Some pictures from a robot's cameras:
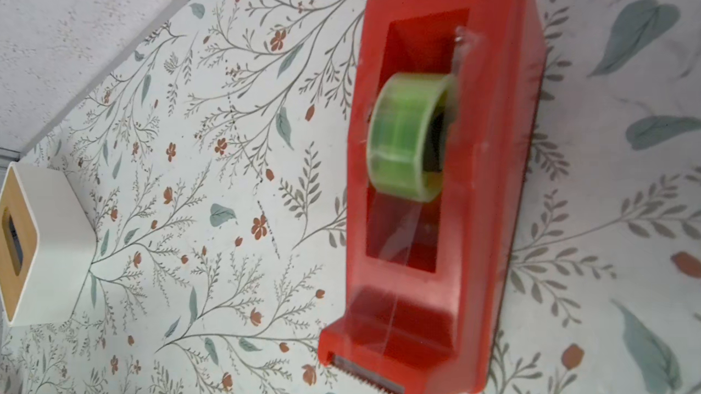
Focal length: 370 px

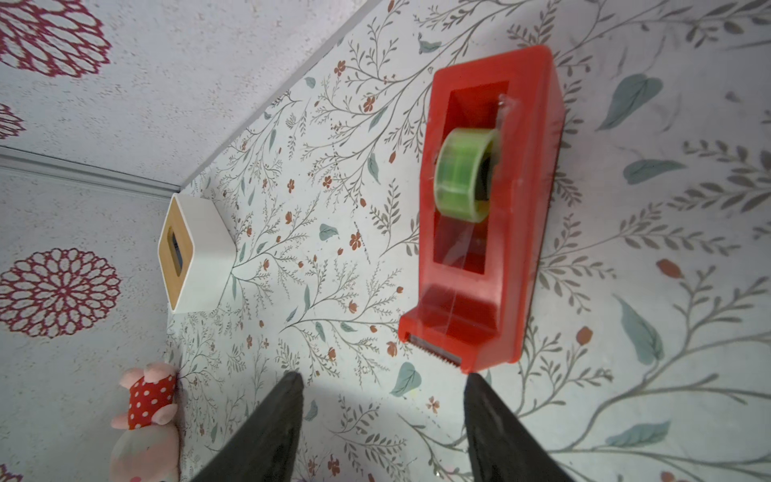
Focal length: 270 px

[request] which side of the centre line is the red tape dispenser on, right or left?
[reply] right
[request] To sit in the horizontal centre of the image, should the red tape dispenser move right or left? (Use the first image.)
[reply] left
